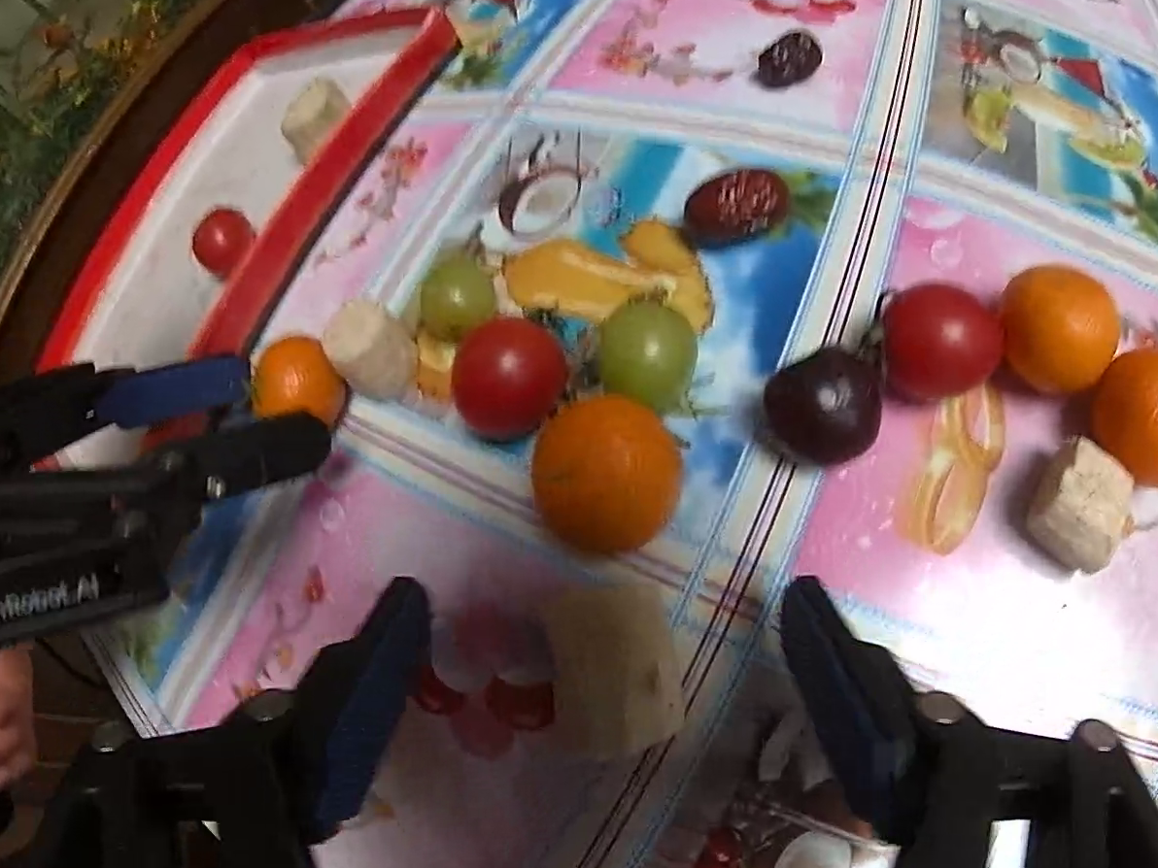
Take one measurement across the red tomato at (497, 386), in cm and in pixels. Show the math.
Physical size ≈ 3.1 cm
Opposite edges: (464, 420), (551, 333)
Size in the image = √((551 − 464)² + (420 − 333)²) = 123 px
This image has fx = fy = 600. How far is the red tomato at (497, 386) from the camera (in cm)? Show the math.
Distance from the camera = focal length × physical size ÷ size in the image = 600 × 3.1 ÷ 123 = 15.1 cm
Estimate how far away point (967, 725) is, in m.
0.064
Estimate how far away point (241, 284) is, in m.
0.194
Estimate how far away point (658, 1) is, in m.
0.223
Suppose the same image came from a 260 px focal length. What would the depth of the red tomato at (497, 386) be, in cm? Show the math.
Distance from the camera = focal length × physical size ÷ size in the image = 260 × 3.1 ÷ 123 = 6.6 cm
